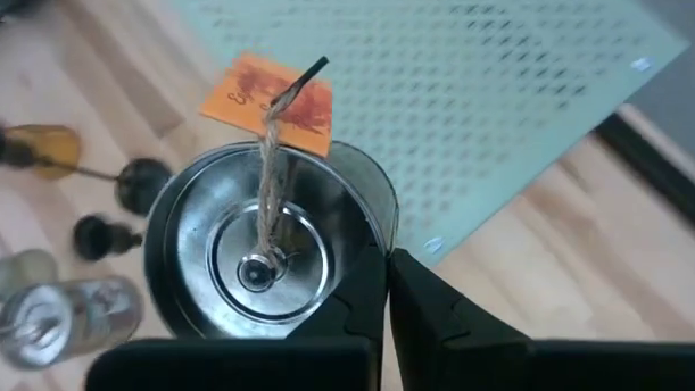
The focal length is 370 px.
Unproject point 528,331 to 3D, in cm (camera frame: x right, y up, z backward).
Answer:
(17.3, -13.0, -34.7)

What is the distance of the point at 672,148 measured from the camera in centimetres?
35.0

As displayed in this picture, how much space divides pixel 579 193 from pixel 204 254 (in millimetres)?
363

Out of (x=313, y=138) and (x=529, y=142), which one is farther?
(x=529, y=142)

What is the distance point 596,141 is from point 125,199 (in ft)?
1.651

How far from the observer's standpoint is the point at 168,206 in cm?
12.9

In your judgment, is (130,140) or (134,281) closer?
(134,281)

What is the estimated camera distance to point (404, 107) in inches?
9.63

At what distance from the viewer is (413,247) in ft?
0.746

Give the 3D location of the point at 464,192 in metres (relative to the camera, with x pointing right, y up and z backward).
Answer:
(0.073, 0.002, -0.229)

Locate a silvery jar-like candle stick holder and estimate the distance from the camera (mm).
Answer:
[68,322], 321 mm

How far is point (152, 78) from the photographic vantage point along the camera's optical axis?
44.6 cm

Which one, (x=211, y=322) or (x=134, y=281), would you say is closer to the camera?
(x=211, y=322)

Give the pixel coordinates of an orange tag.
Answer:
[267,96]

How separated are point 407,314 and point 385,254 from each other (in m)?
0.028

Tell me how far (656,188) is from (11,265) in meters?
0.665

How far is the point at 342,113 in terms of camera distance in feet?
0.818

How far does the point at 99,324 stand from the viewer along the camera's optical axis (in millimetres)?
346

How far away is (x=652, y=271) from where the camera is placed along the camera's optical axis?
34.2 centimetres
